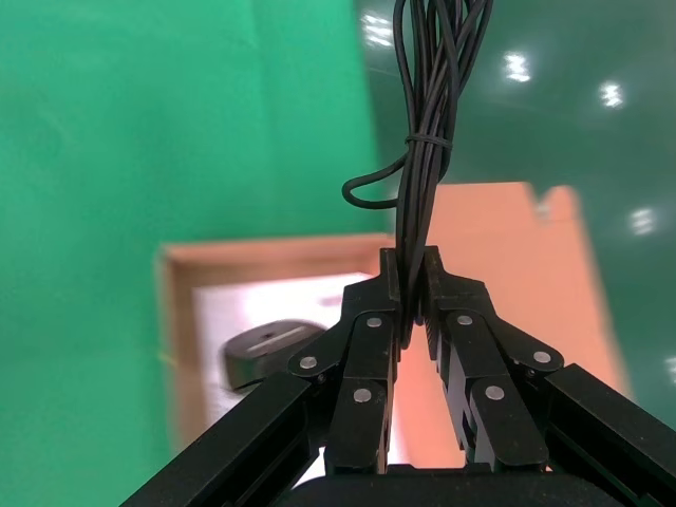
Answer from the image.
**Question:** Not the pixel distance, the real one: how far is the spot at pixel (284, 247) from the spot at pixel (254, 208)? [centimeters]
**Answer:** 4.9

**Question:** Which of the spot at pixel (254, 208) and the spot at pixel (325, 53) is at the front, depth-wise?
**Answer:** spot at pixel (254, 208)

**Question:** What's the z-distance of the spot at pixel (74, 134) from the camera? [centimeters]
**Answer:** 35.5

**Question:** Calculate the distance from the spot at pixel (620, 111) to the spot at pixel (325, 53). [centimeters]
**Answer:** 44.6

